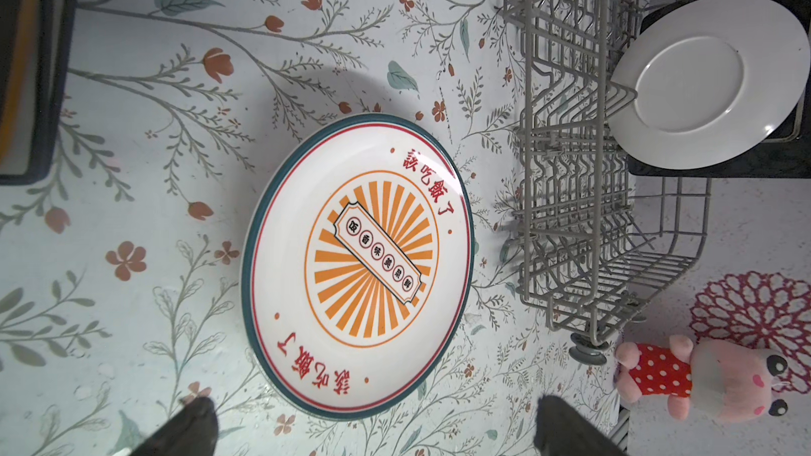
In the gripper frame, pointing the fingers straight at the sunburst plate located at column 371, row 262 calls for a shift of 0.010m left and 0.033m down.
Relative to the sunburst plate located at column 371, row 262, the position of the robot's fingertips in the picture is lower.
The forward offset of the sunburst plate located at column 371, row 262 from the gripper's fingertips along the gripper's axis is 0.124m.
